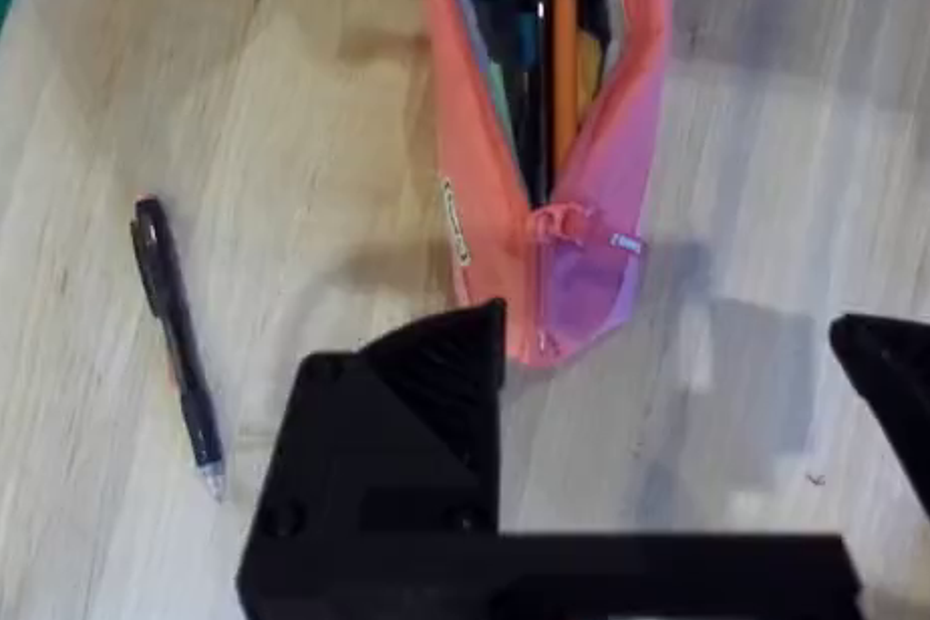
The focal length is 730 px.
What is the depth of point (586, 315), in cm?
29.9
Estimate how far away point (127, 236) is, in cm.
35.2
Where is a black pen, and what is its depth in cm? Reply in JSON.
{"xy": [151, 232], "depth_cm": 34.3}
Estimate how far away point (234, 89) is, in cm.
35.6
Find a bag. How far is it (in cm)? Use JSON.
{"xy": [554, 256], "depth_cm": 25.8}
